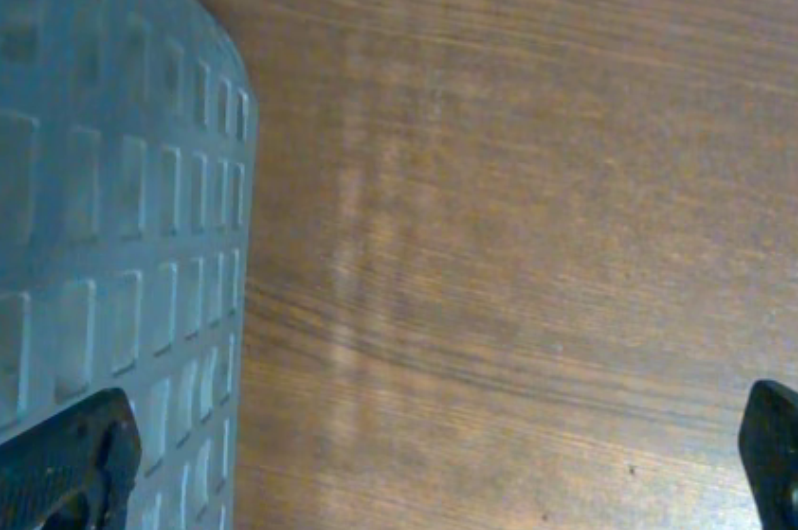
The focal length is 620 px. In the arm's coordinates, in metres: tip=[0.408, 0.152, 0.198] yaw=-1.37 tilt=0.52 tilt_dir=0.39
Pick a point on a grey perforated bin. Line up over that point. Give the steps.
Grey perforated bin: pixel (48, 106)
Where the gripper would land: (486, 292)
Error right in the image ≈ -0.091 m
Error up in the image ≈ 0.055 m
Image right, in the arm's axes = (cos(yaw), sin(yaw)) = (cos(-1.37), sin(-1.37)) = (0.199, -0.980)
Image up, in the arm's axes = (-sin(yaw), cos(yaw)) = (0.980, 0.199)
Move = error right × image right + error up × image up = -0.091 × (0.199, -0.980) + 0.055 × (0.980, 0.199) = (0.036, 0.100) m
Target = tip + move = (0.408, 0.152) + (0.036, 0.100) = (0.444, 0.252) m
Distance to move = √(0.036² + 0.100²) = 0.106 m
Already lined up (within 0.02 m)? 0.106 ≥ 0.02, so no
